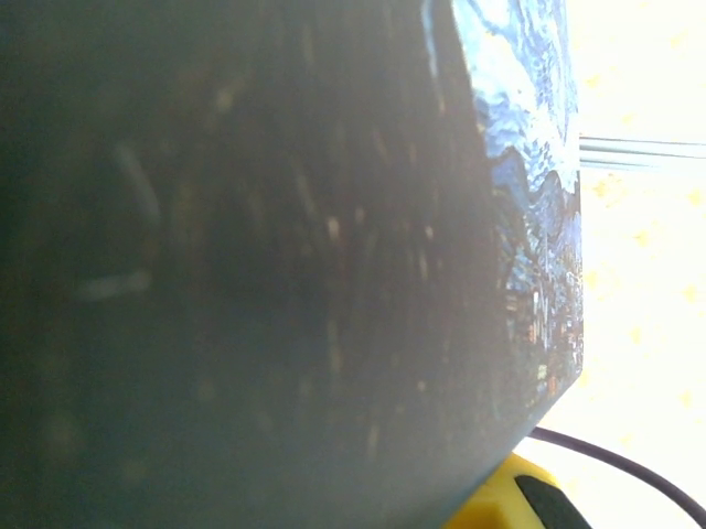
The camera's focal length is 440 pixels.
Determine whether pixel (x=629, y=304) or pixel (x=577, y=52) is closer to the camera.
[a] pixel (x=629, y=304) [b] pixel (x=577, y=52)
-> b
Depth estimate for pixel (x=624, y=234), please.
[a] 40.3 cm [b] 25.8 cm [c] 16.5 cm [d] 63.1 cm
-> d
What's the camera depth reading for pixel (x=628, y=51)?
[a] 29.0 cm [b] 83.7 cm [c] 17.0 cm [d] 49.2 cm
-> d
Estimate the distance that separates pixel (x=589, y=417) and pixel (x=629, y=304).
[a] 5.2 cm [b] 16.7 cm [c] 7.7 cm [d] 11.3 cm
-> b
